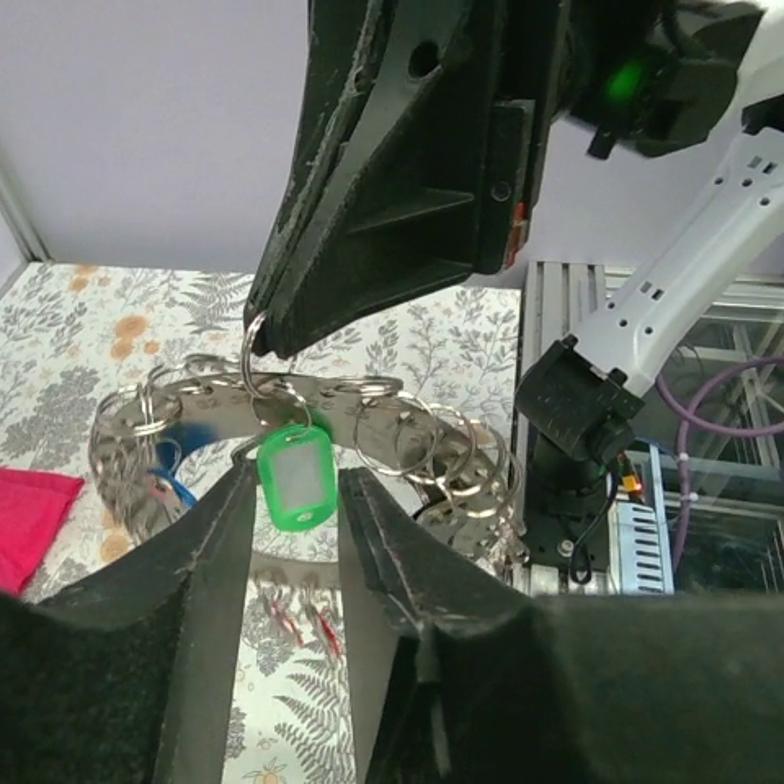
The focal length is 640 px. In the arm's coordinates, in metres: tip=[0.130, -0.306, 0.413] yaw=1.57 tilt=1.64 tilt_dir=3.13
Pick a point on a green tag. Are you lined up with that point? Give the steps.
Green tag: at (294, 456)
Spot straight below the gripper: (299, 518)
Gap right in the image ≈ 0.000 m
Gap up in the image ≈ 0.011 m
Image right, in the arm's axes = (cos(yaw), sin(yaw)) = (cos(1.57), sin(1.57)) = (0.001, 1.000)
Image up, in the arm's axes = (-sin(yaw), cos(yaw)) = (-1.000, 0.001)
Move = gap right * image right + gap up * image up = 0.000 * (0.001, 1.000) + 0.011 * (-1.000, 0.001) = (-0.011, 0.000) m
Target = tip + move = (0.130, -0.306) + (-0.011, 0.000) = (0.119, -0.306) m
Distance to move = sqrt((-0.011)^2 + 0.000^2) = 0.011 m
Lined up (within 0.02 m)? 0.011 < 0.02, so yes
